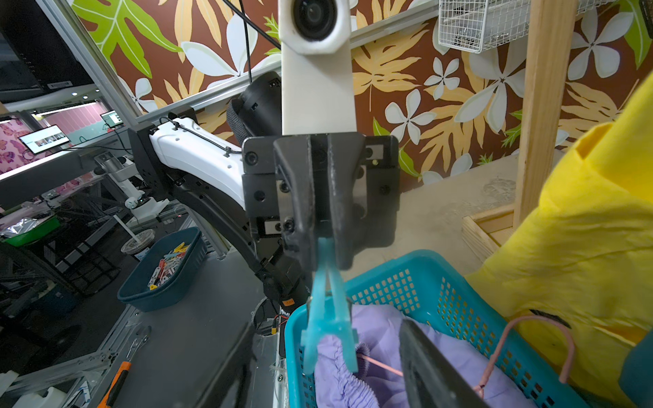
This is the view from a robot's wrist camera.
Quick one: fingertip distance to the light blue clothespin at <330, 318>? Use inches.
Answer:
About 0.4 in.
